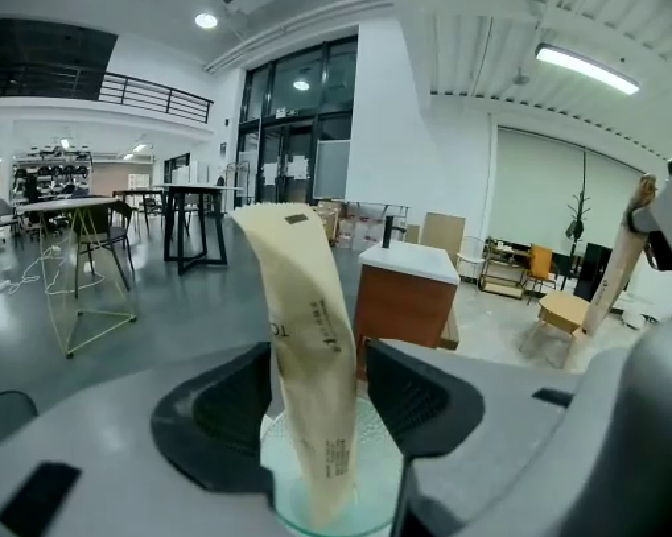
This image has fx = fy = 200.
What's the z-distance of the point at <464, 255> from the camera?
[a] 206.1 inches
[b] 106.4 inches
b
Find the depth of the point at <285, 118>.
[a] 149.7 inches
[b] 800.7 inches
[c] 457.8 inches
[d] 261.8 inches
a
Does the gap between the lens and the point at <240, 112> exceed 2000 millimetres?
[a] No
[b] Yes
b
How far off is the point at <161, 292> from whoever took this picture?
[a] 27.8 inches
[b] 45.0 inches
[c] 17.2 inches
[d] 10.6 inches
b
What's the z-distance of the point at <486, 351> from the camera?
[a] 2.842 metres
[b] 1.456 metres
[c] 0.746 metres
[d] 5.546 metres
b
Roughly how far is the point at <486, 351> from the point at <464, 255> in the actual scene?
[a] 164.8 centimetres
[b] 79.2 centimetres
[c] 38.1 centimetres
a
